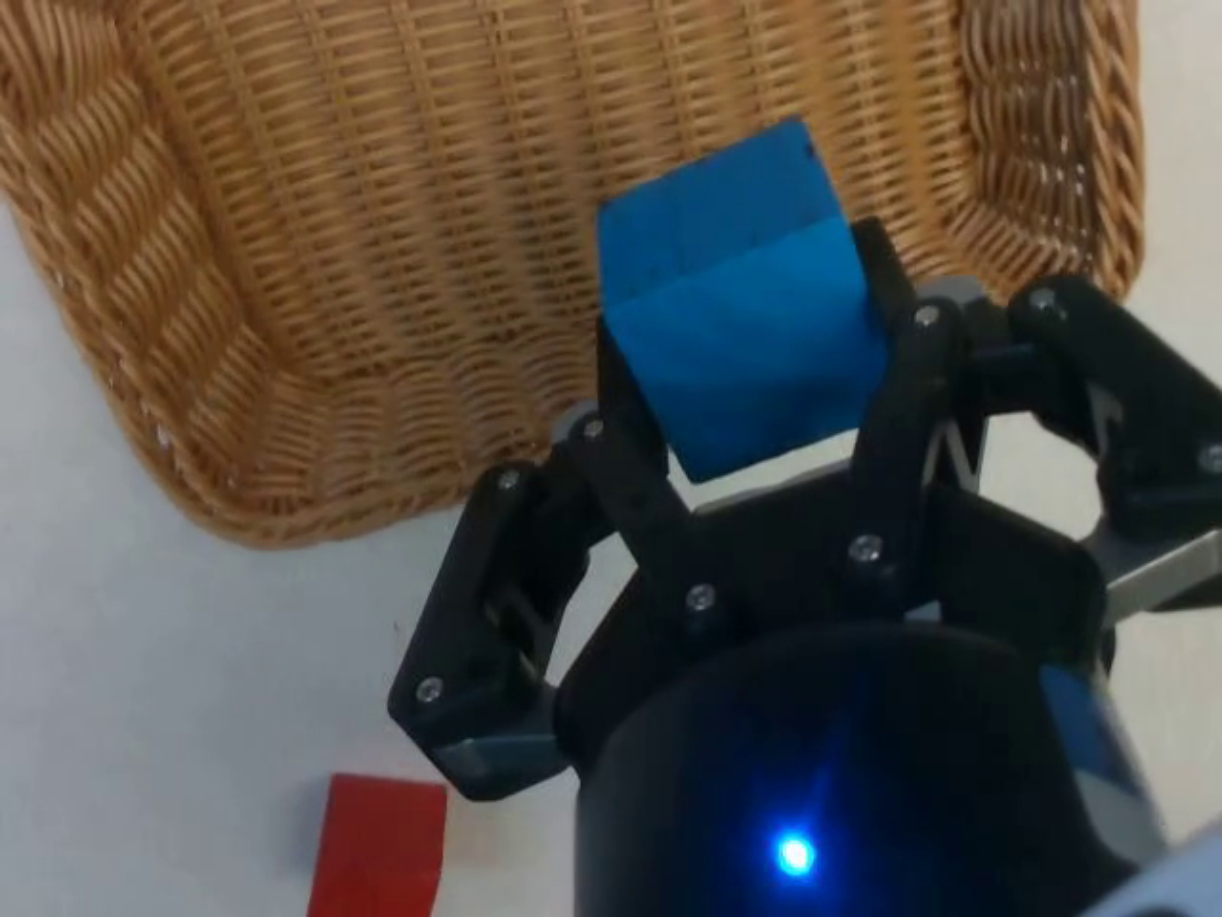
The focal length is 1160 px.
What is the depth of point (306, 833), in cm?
51.7
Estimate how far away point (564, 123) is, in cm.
35.3
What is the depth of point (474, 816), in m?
0.519
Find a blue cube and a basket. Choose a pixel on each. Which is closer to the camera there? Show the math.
Blue cube: at (745, 348), depth ≈ 19.9 cm
Basket: at (170, 325), depth ≈ 34.8 cm
Compare the depths: 19.9 < 34.8
Answer: blue cube
